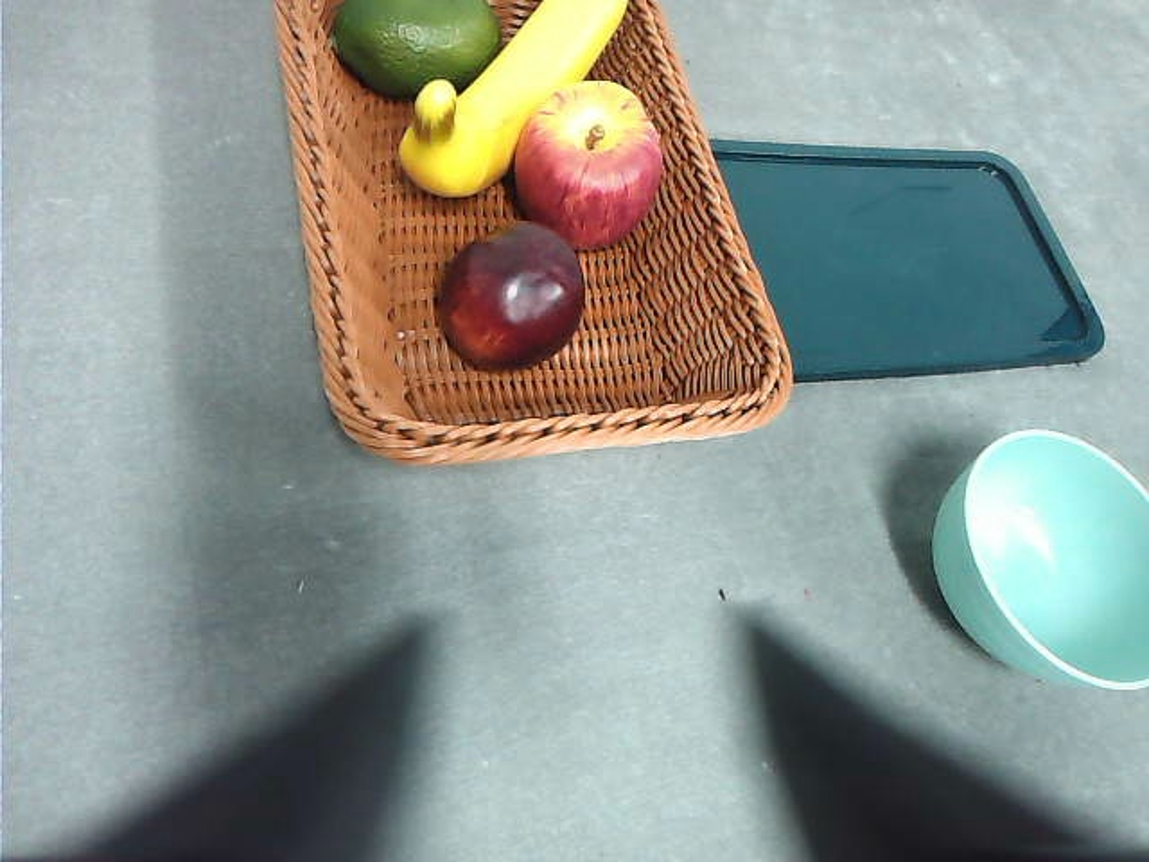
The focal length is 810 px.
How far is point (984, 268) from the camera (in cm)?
51.6
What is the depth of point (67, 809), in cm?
26.9
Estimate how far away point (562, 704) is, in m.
0.33
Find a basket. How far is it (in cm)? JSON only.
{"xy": [358, 343], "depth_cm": 30.9}
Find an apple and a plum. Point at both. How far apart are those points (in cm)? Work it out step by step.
Apple: pixel (589, 162), depth ~ 36.1 cm
Plum: pixel (510, 295), depth ~ 32.8 cm
Gap across the image ~ 7.2 cm
Depth gap = 36.1 - 32.8 = 3.3 cm
Straight-line distance = sqrt(gap across the image**2 + depth gap**2) = sqrt(7.2**2 + 3.3**2) = 7.9 cm
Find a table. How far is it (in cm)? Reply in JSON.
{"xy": [198, 593], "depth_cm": 30.9}
